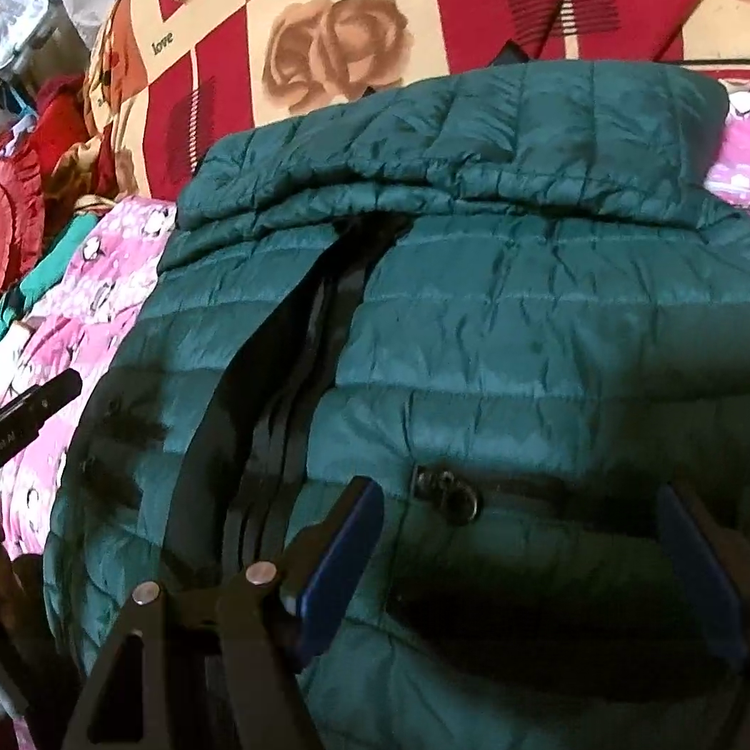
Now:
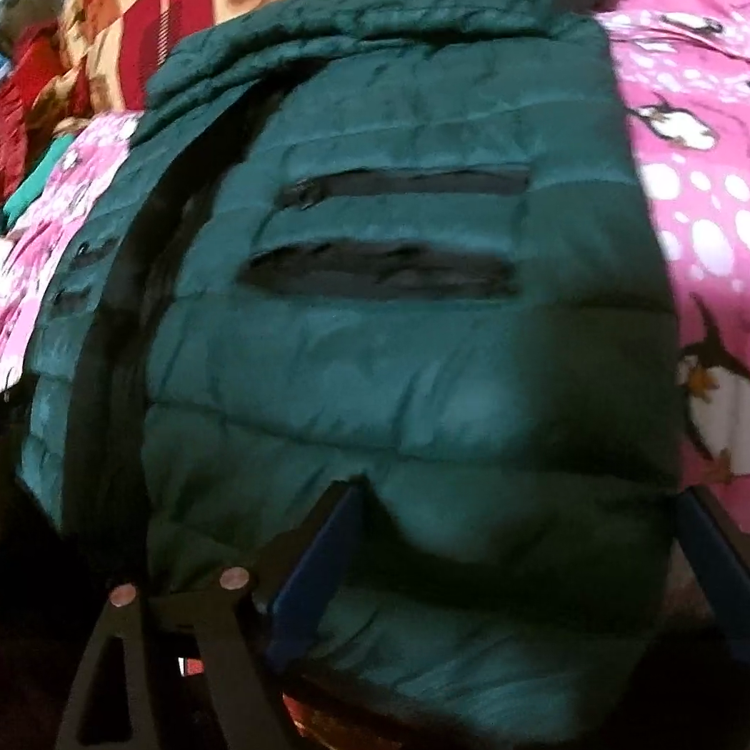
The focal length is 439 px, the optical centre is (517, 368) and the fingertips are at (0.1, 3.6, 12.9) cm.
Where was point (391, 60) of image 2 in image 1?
[507, 244]
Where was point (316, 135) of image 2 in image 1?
[441, 381]
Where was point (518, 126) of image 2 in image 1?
[720, 418]
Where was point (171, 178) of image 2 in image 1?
[229, 386]
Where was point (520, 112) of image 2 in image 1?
[717, 394]
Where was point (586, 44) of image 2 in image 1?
[745, 258]
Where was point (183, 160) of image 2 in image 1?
[242, 360]
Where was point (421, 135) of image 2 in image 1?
[599, 420]
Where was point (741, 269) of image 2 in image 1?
out of view
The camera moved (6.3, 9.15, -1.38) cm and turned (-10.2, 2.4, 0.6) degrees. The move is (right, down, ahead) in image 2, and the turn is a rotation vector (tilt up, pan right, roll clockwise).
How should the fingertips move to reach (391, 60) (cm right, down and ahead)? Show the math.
Same point in image 1: (507, 244)
Lens distortion: too large to triangulate
Depth ≈ 21.3 cm
Right of the camera ≈ -7.7 cm
Down from the camera ≈ -18.9 cm
Offset = (right, down, depth) − fingertips = (-7.7, -18.9, 21.3) − (0.1, 3.6, 12.9) = (-7.8, -22.5, 8.4) cm
Between the fingers? no
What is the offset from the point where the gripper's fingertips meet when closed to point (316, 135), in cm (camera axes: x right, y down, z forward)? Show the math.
Same point in image 1: (441, 381)
Lens distortion: too large to triangulate
Depth ≈ 17.9 cm
Right of the camera ≈ -9.9 cm
Down from the camera ≈ -11.6 cm
Offset = (right, down, depth) − fingertips = (-9.9, -11.6, 17.9) − (0.1, 3.6, 12.9) = (-10.0, -15.2, 5.0) cm
Between the fingers? no
